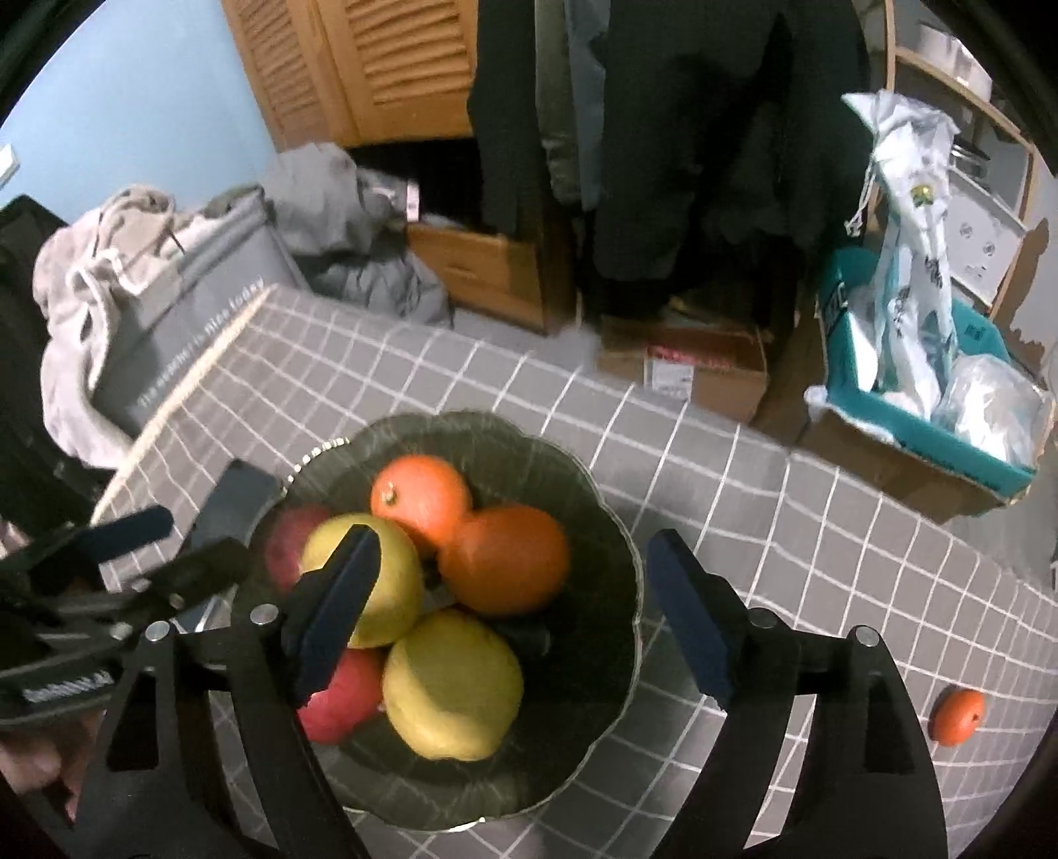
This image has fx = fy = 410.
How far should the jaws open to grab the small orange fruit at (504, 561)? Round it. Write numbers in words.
Seven centimetres
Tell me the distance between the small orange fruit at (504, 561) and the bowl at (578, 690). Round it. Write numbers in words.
Eight centimetres
